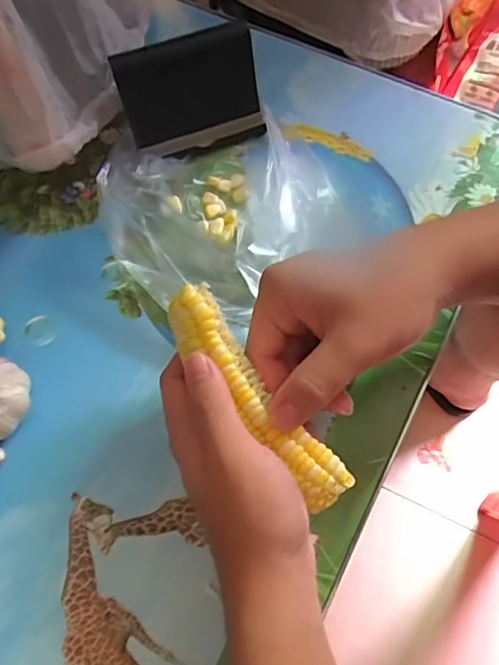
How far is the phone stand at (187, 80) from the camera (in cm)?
38.1
